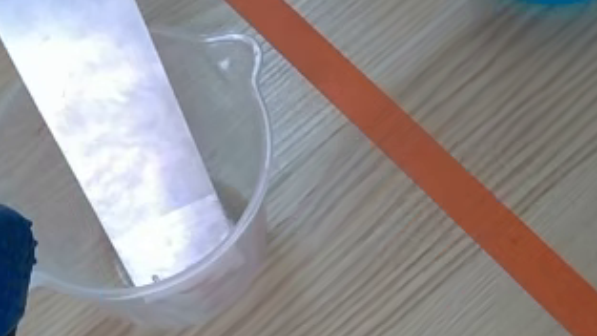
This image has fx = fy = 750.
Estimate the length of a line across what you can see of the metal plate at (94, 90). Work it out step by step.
True span ~ 4.2 cm
Edges: (43, 114), (160, 62)
Span in pixels = sqrt((160 - 43)**2 + (114 - 62)**2) = 128 px
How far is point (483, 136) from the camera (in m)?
0.314
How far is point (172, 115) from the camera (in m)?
0.257
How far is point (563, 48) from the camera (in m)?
0.325
